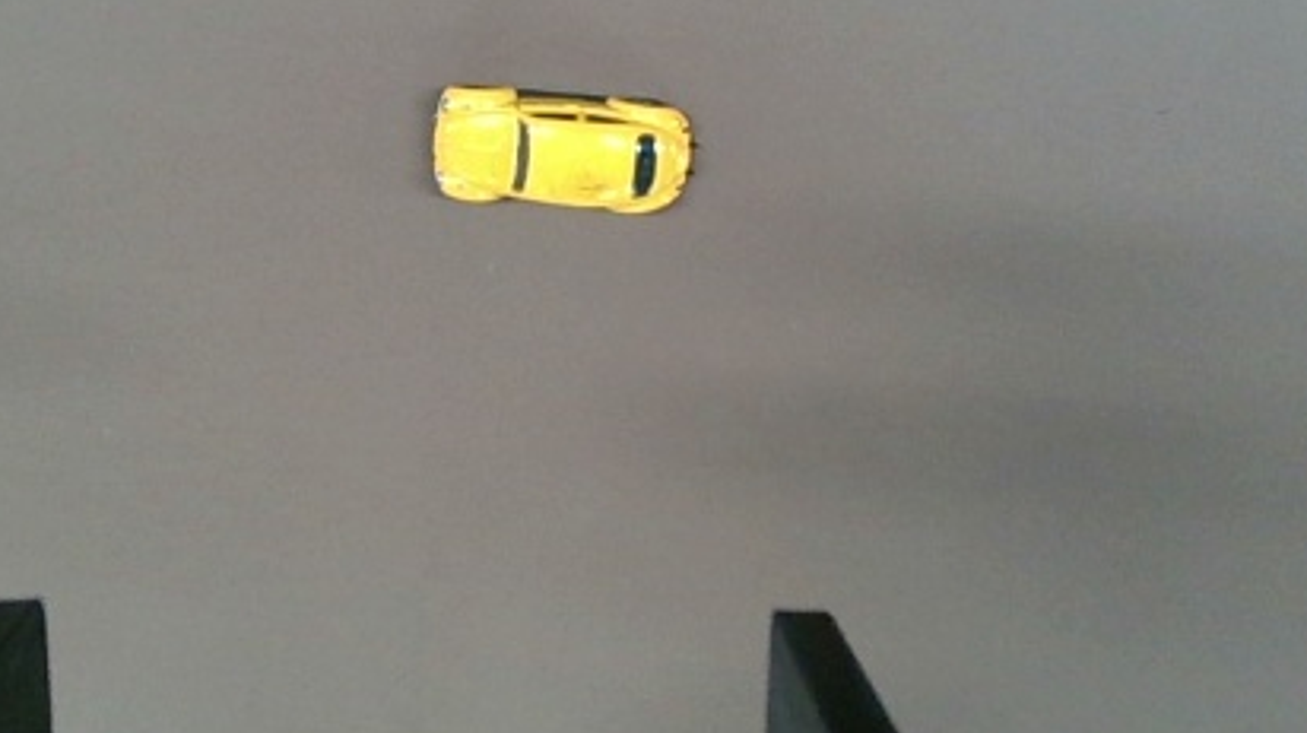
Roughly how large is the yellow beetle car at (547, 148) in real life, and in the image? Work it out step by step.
Real span: about 10.6 cm
Endpoints: (437, 141), (693, 158)
Span in the image = sqrt((693 - 437)^2 + (158 - 141)^2) = 257 px
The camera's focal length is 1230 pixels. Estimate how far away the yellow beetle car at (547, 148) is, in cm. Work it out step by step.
Distance = focal length * real span / span in the image = 1230 * 10.6 / 257 = 50.7 cm
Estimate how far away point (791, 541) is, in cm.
55.9
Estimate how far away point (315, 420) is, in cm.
56.0
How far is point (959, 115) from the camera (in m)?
0.512
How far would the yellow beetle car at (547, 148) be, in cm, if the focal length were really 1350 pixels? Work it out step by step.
Distance = focal length * real span / span in the image = 1350 * 10.6 / 257 = 55.7 cm
